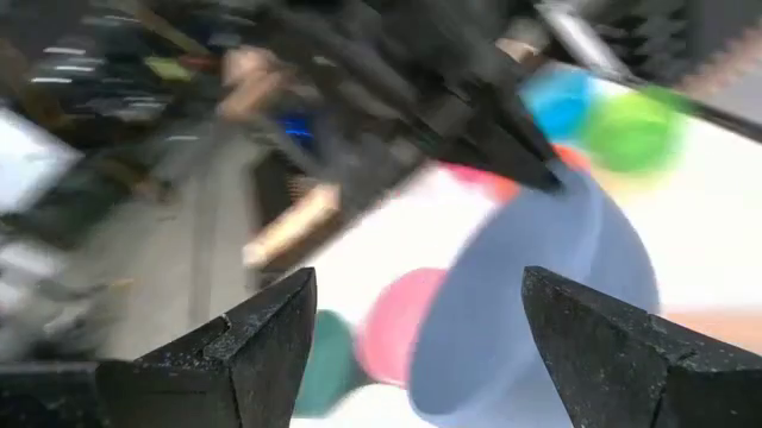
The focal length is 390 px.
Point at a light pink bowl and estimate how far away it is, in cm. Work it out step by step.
Pixel: (387, 334)
Edge pixels: (374, 380), (413, 271)
Size in the image = √((413 - 374)² + (380 - 271)²) = 116 px
Physical size ≈ 14.3 cm
Depth = focal length · physical size / size in the image = 390 · 14.3 / 116 = 48.1 cm
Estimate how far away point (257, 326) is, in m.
0.070
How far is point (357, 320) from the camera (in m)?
0.621
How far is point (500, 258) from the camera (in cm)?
24.8
